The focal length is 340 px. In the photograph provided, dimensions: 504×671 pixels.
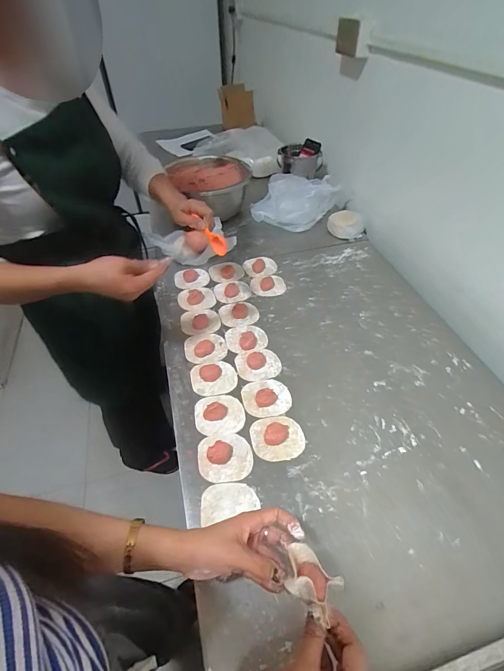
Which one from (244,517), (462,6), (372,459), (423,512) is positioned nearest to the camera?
(244,517)

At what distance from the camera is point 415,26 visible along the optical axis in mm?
804

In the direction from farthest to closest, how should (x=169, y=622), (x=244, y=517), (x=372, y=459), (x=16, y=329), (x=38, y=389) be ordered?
(x=38, y=389) → (x=16, y=329) → (x=169, y=622) → (x=372, y=459) → (x=244, y=517)

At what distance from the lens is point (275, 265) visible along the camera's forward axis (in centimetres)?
90.3

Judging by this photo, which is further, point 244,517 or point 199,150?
point 199,150

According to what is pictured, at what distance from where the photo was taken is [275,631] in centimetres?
40.9

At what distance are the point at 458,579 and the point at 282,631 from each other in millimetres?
235

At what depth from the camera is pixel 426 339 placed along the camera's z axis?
72.2 cm

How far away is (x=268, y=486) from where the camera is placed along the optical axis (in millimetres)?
522

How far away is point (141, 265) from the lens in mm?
548

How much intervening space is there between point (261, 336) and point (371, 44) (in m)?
0.761

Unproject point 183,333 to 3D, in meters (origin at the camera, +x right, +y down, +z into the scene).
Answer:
(-0.151, -0.005, 0.754)

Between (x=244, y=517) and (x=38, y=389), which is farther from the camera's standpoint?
(x=38, y=389)

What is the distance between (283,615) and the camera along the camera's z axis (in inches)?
16.48

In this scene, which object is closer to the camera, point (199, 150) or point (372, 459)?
point (372, 459)

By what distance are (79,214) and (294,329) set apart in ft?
1.594

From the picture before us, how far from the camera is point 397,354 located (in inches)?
27.39

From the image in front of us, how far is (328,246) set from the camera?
3.145 ft

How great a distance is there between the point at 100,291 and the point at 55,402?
1.501 metres

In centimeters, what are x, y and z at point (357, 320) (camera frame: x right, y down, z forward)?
(23.6, -3.3, 76.8)

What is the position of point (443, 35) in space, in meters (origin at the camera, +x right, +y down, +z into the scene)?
(0.471, -0.741, 0.845)

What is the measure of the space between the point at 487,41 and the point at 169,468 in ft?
5.320

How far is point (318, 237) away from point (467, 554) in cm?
79.5
